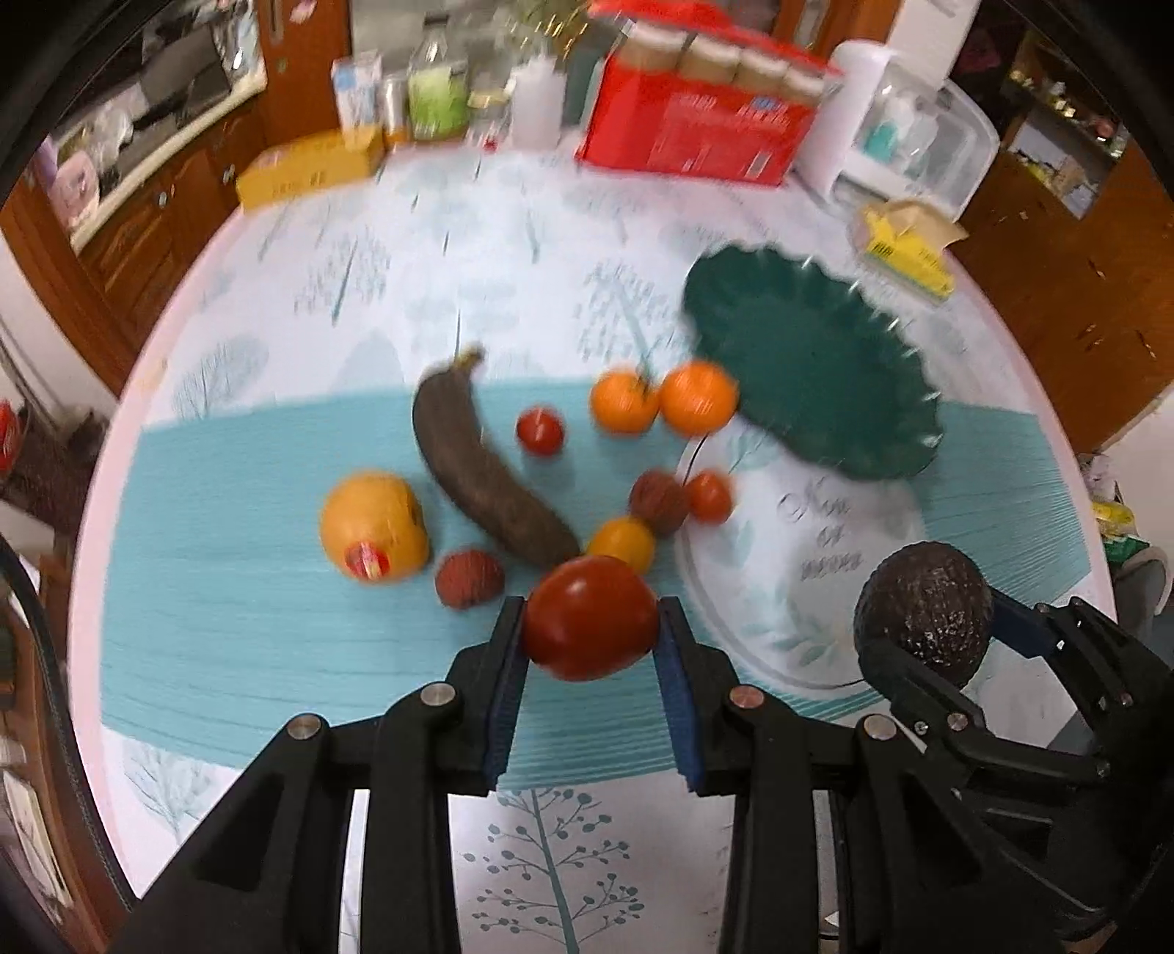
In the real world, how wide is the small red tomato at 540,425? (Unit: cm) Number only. 2.6
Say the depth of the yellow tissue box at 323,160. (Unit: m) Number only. 0.344
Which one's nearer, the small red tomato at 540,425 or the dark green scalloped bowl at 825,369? small red tomato
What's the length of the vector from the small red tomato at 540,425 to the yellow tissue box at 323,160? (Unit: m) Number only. 0.458
